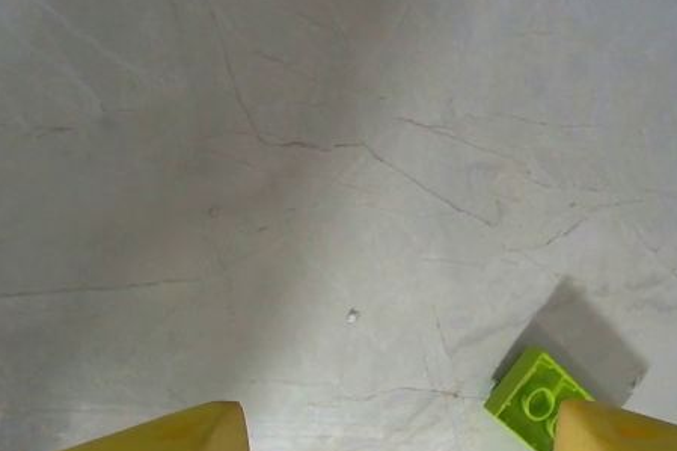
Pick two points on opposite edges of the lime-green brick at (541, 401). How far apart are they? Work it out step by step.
Physical size ~ 3.1 cm
Endpoints: (515, 434), (566, 372)
Size in the image = sqrt((566 - 515)**2 + (434 - 372)**2) = 80 px
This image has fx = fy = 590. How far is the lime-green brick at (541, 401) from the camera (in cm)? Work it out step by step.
Depth = focal length * physical size / size in the image = 590 * 3.1 / 80 = 22.9 cm
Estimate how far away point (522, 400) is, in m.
0.228
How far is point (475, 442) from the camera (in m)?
0.234
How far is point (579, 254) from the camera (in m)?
0.244
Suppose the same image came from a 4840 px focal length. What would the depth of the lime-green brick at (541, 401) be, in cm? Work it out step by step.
Depth = focal length * physical size / size in the image = 4840 * 3.1 / 80 = 187.6 cm
